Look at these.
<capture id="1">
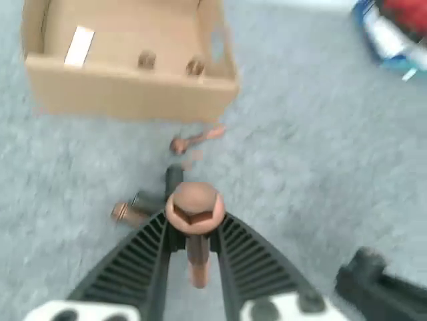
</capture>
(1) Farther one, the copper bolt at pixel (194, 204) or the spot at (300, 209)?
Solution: the spot at (300, 209)
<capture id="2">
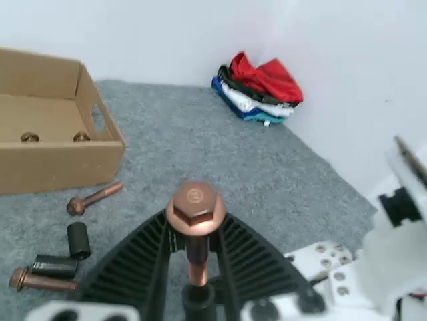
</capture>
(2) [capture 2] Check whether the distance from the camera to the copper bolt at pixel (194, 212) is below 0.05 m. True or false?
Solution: false
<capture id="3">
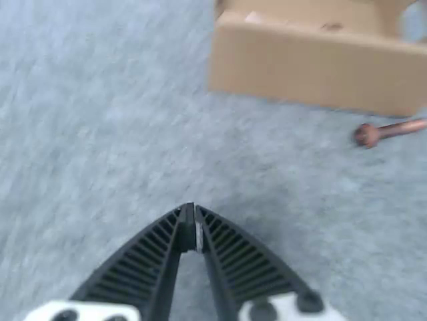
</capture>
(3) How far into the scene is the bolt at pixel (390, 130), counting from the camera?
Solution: 0.222 m
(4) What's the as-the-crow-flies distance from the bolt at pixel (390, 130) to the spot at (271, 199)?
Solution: 0.106 m
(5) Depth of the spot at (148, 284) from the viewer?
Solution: 0.087 m
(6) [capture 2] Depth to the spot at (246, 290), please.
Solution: 0.081 m
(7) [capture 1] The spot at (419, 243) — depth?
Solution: 0.400 m
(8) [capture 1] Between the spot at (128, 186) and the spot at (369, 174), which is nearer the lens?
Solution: the spot at (128, 186)
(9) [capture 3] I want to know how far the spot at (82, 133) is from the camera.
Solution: 0.208 m
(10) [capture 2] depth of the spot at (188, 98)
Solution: 0.476 m
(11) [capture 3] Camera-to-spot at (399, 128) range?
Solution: 0.225 m
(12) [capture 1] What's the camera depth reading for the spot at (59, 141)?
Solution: 0.234 m
